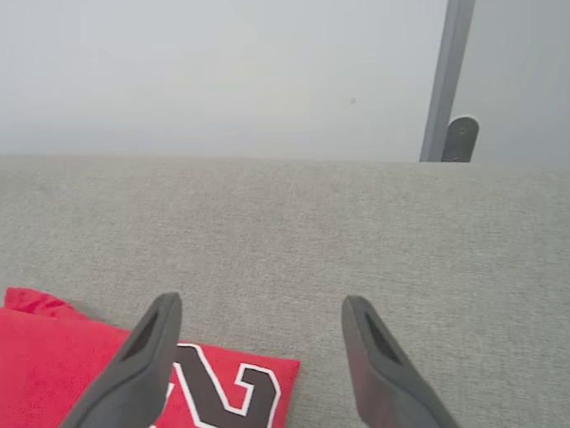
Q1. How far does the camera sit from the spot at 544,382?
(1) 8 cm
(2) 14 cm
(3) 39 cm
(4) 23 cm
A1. (4) 23 cm

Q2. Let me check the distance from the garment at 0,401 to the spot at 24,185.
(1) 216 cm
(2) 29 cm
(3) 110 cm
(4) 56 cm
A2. (2) 29 cm

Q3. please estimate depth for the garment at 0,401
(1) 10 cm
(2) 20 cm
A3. (2) 20 cm

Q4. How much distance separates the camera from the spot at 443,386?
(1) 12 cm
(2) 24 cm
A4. (2) 24 cm

